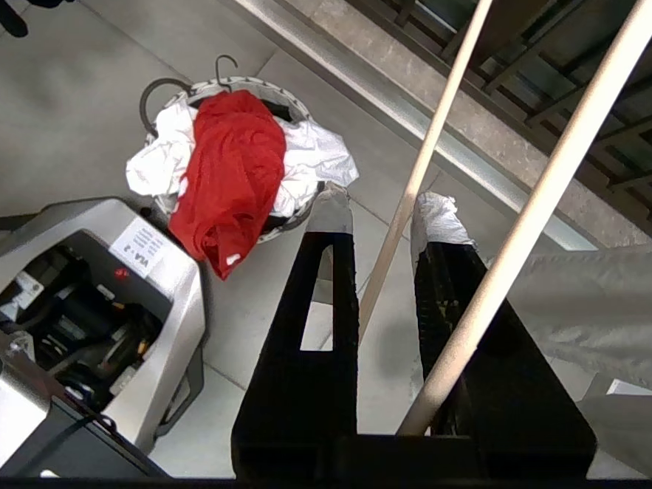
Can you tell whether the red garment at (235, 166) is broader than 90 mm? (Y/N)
Y
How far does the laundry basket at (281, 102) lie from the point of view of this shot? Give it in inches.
Approx. 43.6 in
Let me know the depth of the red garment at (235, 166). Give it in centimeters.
Approx. 100.9 cm
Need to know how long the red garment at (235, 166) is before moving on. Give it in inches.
Approx. 15.2 in
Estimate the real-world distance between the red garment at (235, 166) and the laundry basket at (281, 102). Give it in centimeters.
Approx. 20.5 cm
